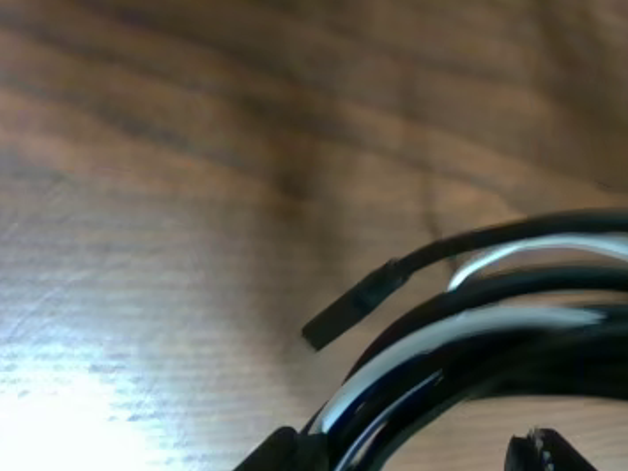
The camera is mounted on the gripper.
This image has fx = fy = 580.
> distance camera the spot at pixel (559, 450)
Around 7.8 centimeters.
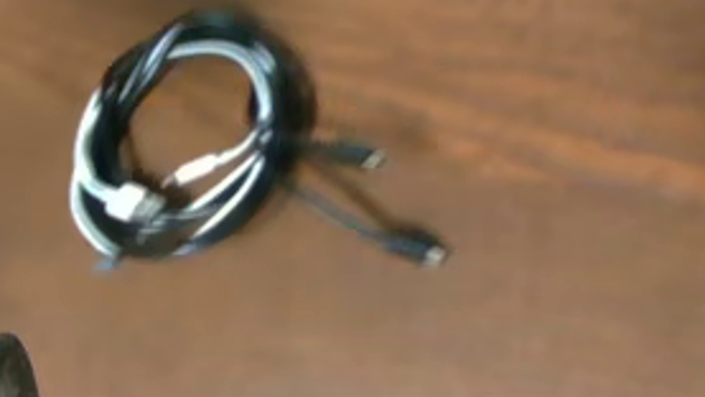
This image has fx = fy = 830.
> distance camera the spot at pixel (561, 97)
Around 38.1 centimeters.
